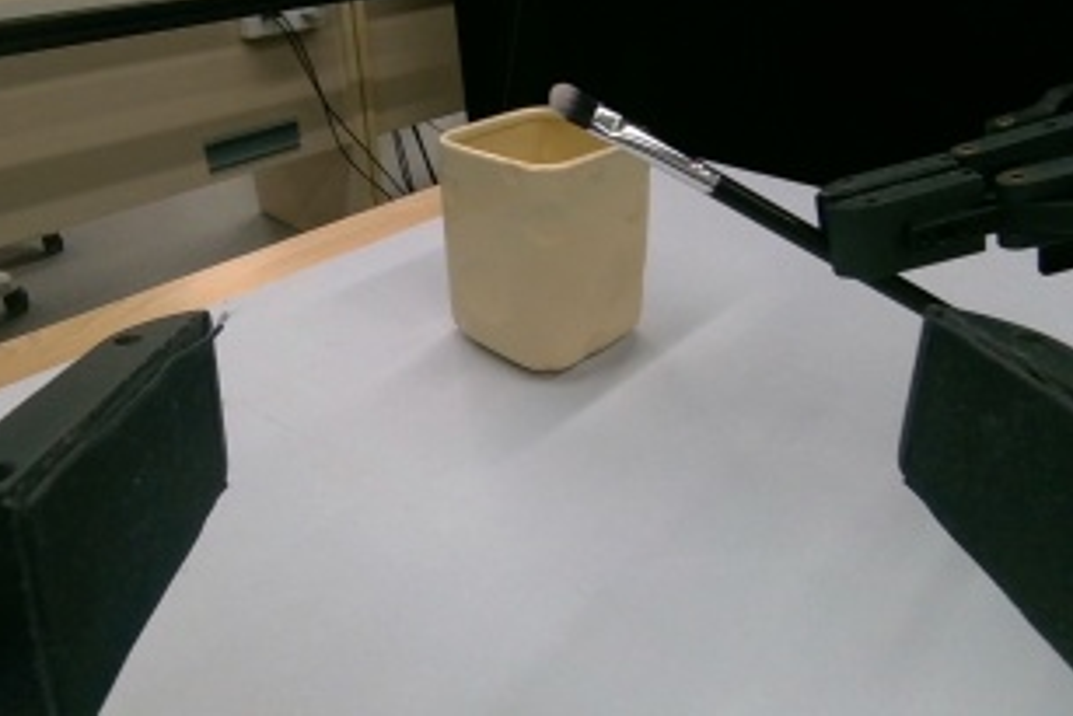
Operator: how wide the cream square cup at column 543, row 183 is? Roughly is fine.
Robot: 10 centimeters
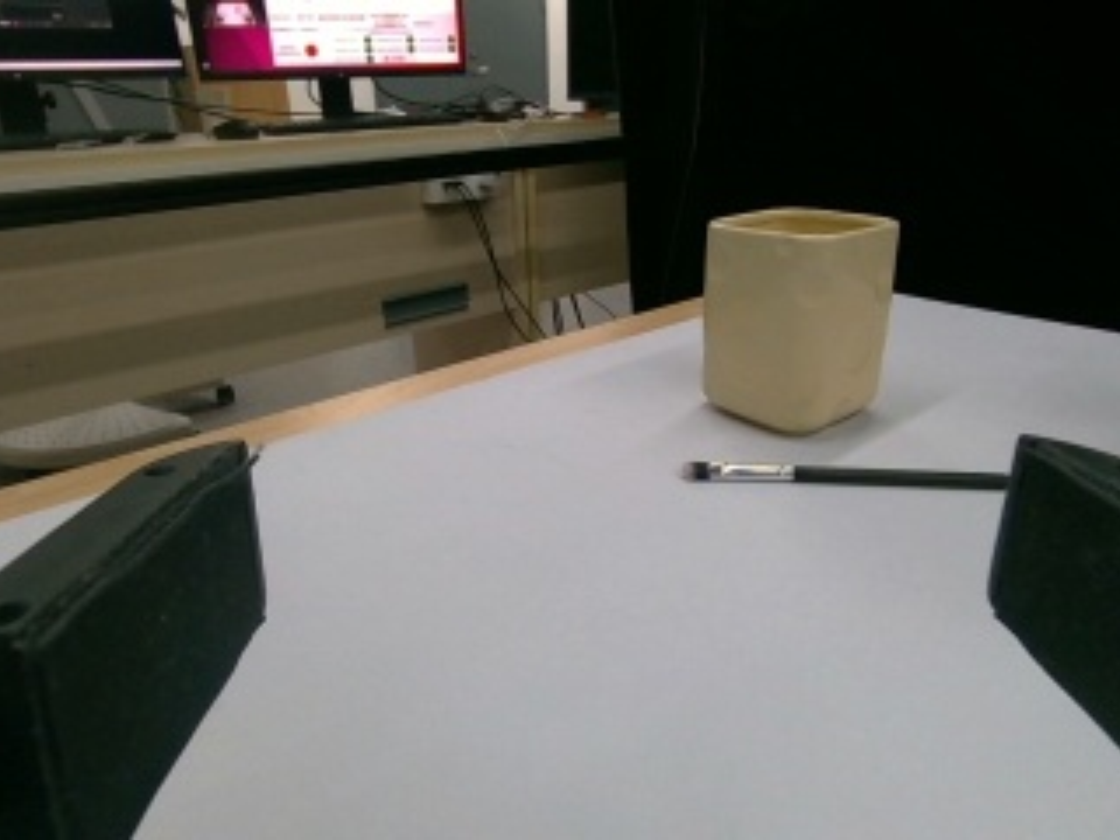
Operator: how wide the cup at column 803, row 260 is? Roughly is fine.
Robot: 10 centimeters
